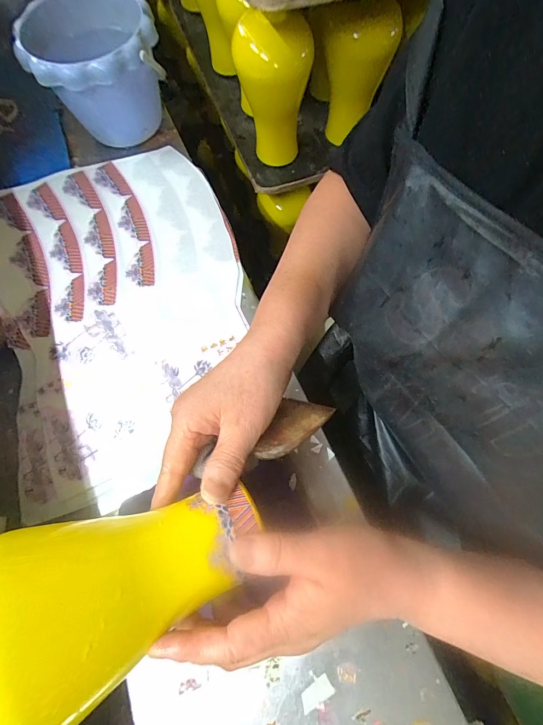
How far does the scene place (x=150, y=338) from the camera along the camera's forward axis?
383mm

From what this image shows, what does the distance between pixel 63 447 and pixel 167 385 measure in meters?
0.12

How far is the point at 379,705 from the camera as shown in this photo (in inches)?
10.36

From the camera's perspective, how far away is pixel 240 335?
0.38 metres

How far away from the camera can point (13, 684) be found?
158 mm

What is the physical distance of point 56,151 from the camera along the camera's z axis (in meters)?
0.50

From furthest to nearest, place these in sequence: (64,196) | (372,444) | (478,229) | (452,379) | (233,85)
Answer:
(233,85), (64,196), (372,444), (452,379), (478,229)

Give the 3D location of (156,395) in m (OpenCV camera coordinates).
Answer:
(-0.121, 0.035, 0.363)

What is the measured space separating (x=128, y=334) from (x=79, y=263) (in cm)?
12.6

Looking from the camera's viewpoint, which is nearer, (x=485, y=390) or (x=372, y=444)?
(x=485, y=390)

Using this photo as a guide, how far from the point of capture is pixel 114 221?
45.3 cm

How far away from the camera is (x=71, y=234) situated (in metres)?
0.45

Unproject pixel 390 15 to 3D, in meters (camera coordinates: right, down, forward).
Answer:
(0.149, -0.434, 0.435)

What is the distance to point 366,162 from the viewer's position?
28.1 centimetres

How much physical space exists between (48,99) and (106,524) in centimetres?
58.4

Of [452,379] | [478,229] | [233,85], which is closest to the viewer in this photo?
[478,229]

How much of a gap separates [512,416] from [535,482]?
4.2 centimetres

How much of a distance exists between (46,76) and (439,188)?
1.463 feet

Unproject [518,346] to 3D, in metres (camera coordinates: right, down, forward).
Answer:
(0.133, -0.008, 0.176)

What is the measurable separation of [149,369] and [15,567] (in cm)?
21.5

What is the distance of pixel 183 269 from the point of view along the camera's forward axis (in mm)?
415

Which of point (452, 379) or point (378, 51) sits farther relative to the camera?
point (378, 51)
